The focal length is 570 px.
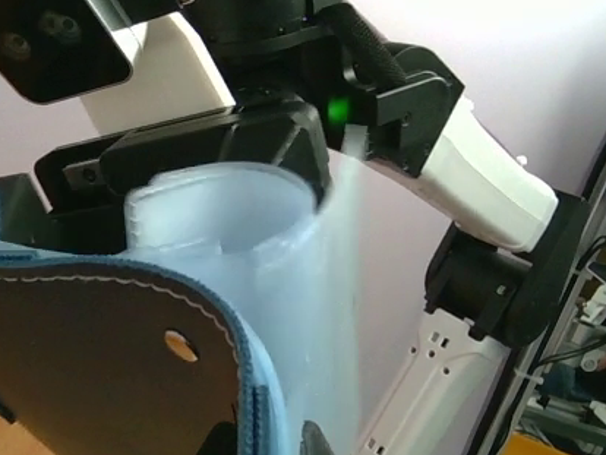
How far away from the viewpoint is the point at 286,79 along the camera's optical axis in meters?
0.26

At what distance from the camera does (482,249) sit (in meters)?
0.47

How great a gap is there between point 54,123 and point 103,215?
0.60m

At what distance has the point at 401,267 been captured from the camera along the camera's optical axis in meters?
0.77

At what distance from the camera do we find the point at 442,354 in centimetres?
47.3

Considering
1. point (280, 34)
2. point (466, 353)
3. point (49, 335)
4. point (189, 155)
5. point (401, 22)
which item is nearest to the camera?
point (49, 335)

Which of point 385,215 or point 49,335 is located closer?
point 49,335

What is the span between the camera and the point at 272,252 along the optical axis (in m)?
0.14

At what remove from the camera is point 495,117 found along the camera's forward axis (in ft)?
2.42

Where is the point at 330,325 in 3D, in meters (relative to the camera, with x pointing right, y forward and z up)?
(0.007, 0.161, -0.028)

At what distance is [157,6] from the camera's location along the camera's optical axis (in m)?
0.16

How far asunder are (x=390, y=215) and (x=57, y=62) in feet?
2.04

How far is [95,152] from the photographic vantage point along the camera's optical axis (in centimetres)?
19.2

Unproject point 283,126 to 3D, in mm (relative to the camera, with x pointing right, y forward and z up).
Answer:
(-5, 153, 27)

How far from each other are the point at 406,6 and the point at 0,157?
54.8 centimetres

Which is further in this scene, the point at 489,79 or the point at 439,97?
the point at 489,79

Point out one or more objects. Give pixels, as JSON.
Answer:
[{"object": "navy cover", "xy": [91, 372]}]

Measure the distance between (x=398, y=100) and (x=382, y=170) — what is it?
0.182 feet
